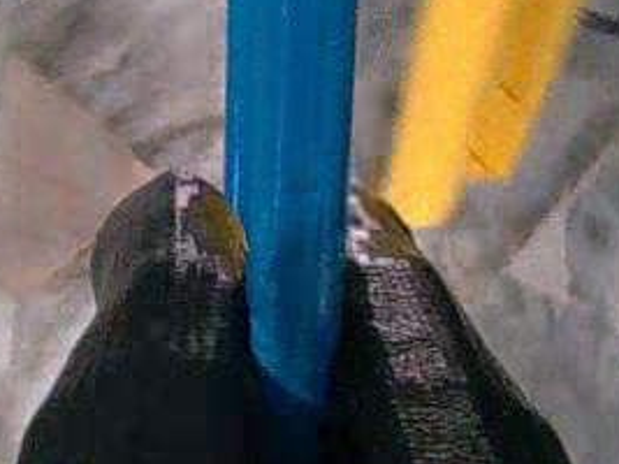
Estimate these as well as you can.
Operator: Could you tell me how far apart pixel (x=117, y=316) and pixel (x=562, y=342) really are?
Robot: approx 0.937 metres
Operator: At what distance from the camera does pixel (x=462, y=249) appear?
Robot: Maybe 0.988 metres.
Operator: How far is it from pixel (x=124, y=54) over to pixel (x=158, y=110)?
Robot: 0.086 metres
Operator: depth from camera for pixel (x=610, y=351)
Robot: About 0.980 metres from the camera.
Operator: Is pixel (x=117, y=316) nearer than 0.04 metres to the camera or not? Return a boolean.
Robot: False
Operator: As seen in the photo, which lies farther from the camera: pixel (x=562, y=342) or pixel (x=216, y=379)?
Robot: It would be pixel (x=562, y=342).
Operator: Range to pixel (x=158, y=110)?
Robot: Roughly 0.976 metres from the viewpoint.
